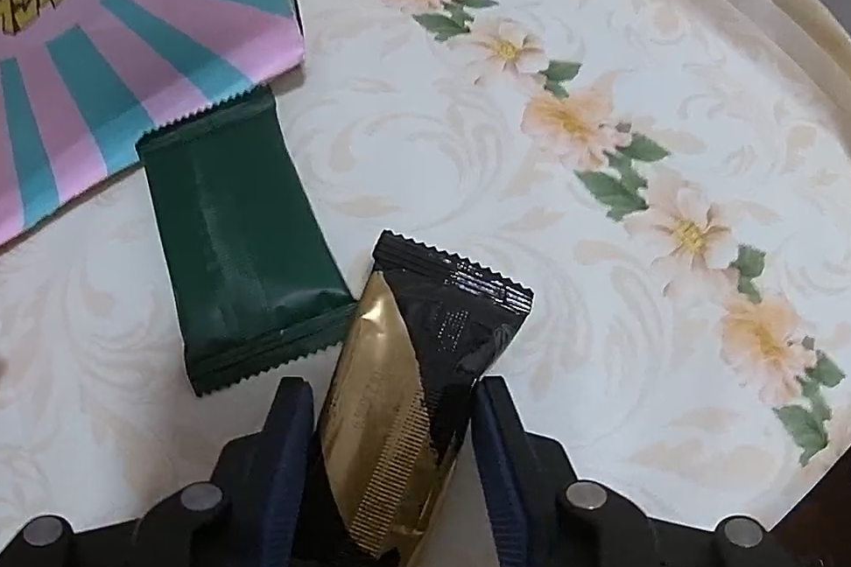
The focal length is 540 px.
### What's the minimum gripper opening that fits around the dark green packet at [263, 295]?
4.8 centimetres

### Tell me the distance from the viewpoint to the dark green packet at [263, 295].
14.9 centimetres

### Distance, the black-and-gold snack packet at [432, 318] to the dark green packet at [263, 295]?
5.1 centimetres

